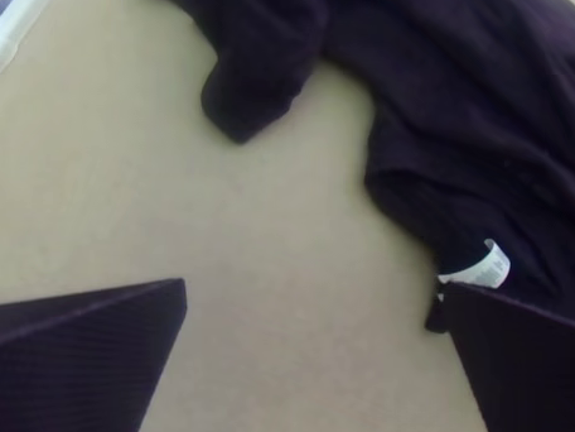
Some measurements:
Operator: How far is the spot at [488, 220] from me, looking through this camera? Measure in inches.
Robot: 8.7 inches
Operator: Find the depth of the white plastic slatted basket at [8, 46]. Measure in inches.
Robot: 8.9 inches
Operator: For my depth test, please say which of the spot at [6, 346] and the spot at [178, 84] is the farther object.
Robot: the spot at [178, 84]
Operator: If I'm looking through this camera, how far away is the spot at [270, 329]? Measure in inches.
Robot: 9.1 inches
Operator: For this image, determine the depth of the spot at [102, 236]. Measure in inches.
Robot: 8.9 inches
Operator: What's the length of the vector from the white plastic slatted basket at [8, 46] to the spot at [178, 84]? Measure in inches.
Robot: 4.9 inches
Operator: How far does the spot at [517, 143] lie from the point of view of this shot? Measure in inches.
Robot: 8.6 inches
